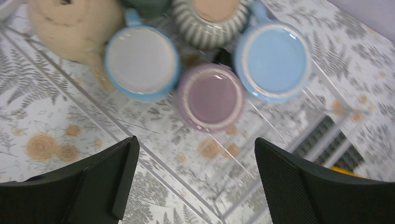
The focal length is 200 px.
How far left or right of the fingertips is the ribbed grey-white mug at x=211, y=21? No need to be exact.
right by 2 cm
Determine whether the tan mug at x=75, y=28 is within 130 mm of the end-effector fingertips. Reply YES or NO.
NO
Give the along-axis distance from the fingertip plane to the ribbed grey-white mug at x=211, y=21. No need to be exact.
about 16 cm
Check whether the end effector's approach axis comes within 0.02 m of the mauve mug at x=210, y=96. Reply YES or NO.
NO
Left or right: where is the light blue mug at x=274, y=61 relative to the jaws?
right
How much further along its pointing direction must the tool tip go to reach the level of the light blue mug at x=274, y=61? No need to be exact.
about 13 cm
